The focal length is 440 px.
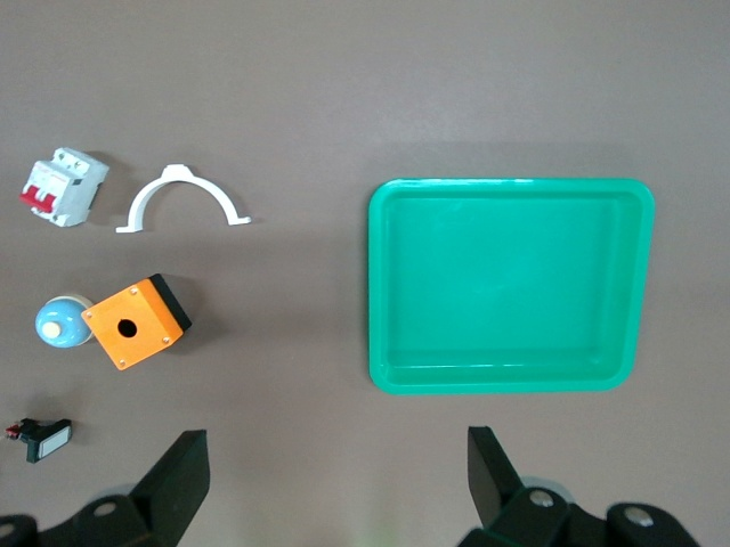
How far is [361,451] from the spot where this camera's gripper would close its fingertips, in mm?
469

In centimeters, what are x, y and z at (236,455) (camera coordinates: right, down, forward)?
(-17.7, 24.4, 59.4)

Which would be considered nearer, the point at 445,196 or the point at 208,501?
the point at 445,196

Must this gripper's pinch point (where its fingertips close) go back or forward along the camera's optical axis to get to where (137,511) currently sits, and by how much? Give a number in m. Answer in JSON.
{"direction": "back", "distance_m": 0.059}

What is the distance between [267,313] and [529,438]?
39.1 centimetres

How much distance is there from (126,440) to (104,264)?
0.240 metres

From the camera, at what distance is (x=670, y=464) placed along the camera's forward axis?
2.015 feet

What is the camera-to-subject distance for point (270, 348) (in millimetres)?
562

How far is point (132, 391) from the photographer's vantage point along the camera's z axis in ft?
1.869

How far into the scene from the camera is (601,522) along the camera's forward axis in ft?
0.337

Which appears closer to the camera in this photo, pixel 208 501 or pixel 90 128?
pixel 90 128

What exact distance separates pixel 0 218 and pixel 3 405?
0.245 m

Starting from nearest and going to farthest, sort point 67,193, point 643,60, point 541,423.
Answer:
1. point 67,193
2. point 643,60
3. point 541,423

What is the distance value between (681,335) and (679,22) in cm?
37.6

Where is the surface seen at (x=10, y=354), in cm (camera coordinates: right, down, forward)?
(-45.2, 10.1, 55.4)

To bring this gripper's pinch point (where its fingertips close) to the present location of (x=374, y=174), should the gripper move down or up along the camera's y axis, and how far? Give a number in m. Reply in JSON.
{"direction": "up", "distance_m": 0.177}

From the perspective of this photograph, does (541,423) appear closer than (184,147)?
No

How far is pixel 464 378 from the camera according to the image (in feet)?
1.820

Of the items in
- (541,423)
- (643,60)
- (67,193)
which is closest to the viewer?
(67,193)

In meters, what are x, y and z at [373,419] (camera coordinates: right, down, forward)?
(0.008, 0.193, 0.587)

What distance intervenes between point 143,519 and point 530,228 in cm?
51.0

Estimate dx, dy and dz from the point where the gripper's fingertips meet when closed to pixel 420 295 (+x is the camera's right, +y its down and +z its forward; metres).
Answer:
(0.076, -0.034, 0.386)

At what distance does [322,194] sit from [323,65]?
142 millimetres

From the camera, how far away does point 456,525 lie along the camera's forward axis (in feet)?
2.060

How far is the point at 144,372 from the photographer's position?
564 mm

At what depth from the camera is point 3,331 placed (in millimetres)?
547

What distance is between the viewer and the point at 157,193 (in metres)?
0.515
